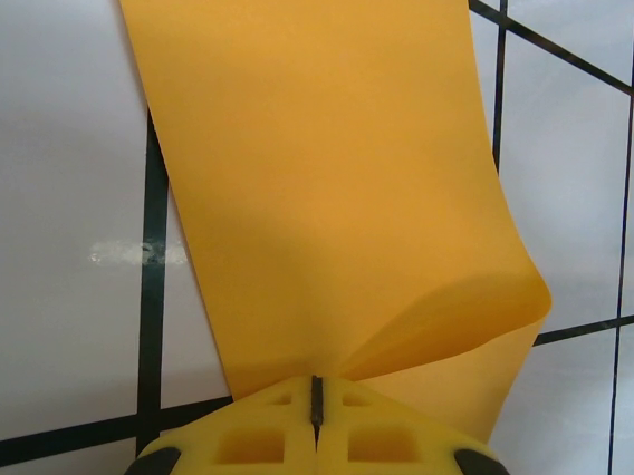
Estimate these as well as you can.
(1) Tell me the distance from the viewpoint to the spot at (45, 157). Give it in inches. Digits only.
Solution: 2.6
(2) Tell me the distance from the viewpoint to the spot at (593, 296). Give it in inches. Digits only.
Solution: 7.0
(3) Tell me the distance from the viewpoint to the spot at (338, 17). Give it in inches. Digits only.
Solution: 3.8
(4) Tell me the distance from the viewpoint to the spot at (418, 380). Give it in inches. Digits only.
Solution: 4.5
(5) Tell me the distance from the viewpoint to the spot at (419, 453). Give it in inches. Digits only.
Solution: 2.5
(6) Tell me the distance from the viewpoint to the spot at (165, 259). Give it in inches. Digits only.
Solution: 3.0
